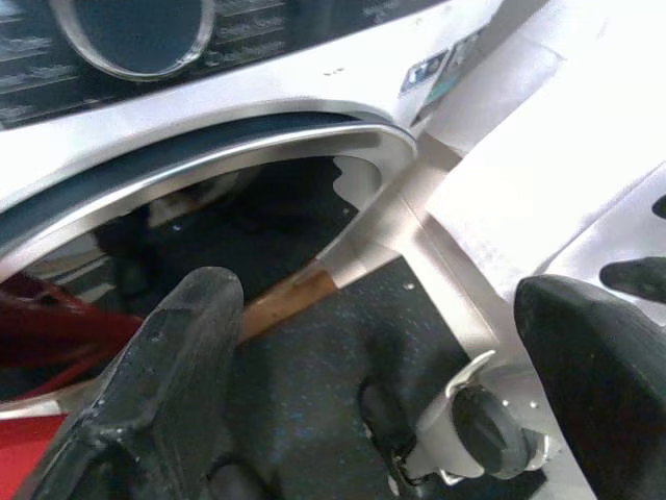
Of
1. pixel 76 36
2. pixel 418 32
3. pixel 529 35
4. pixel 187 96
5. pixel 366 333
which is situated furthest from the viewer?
pixel 366 333

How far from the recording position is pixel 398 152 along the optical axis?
1.353ft

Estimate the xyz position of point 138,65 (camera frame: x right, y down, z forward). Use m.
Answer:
(-0.076, -0.071, 0.163)

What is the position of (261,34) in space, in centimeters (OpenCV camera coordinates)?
(-3.4, -9.6, 19.1)

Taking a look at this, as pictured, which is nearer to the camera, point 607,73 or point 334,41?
point 334,41

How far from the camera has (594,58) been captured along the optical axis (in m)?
0.364

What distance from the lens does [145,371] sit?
0.062 m

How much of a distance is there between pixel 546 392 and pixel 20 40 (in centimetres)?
18.0

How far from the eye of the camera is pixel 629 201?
361 mm

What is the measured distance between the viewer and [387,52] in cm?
27.1

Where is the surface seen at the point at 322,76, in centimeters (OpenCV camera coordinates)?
(-0.8, -10.0, 24.7)

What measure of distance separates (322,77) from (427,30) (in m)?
0.088

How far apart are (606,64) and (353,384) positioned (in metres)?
0.574

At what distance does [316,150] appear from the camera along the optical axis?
0.284 m

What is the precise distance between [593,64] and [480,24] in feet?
0.370

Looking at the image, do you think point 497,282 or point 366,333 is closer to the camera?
point 497,282

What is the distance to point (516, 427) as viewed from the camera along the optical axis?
1.110ft

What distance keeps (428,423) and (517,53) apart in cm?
40.7

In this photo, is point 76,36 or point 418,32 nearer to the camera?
point 76,36

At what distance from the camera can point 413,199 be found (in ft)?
2.385

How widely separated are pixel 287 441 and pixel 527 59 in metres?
0.615

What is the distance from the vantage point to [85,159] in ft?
0.638

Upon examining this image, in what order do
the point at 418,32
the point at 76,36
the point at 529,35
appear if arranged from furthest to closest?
the point at 529,35 > the point at 418,32 > the point at 76,36
